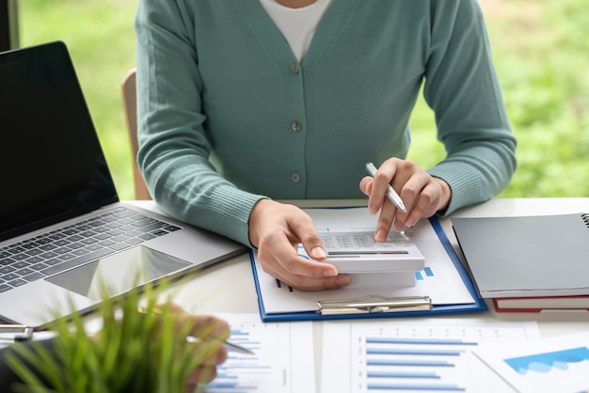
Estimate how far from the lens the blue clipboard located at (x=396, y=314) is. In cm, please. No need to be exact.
That's 129 centimetres.
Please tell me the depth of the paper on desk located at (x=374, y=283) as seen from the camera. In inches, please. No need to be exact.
I'd estimate 52 inches.
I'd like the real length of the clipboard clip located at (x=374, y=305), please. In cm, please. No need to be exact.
It measures roughly 11 centimetres.
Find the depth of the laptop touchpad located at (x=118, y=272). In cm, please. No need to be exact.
The laptop touchpad located at (x=118, y=272) sits about 136 centimetres away.
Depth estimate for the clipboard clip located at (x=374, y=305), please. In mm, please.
Around 1288 millimetres.
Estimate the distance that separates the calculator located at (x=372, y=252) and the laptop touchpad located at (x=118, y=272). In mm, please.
Looks like 268 millimetres.
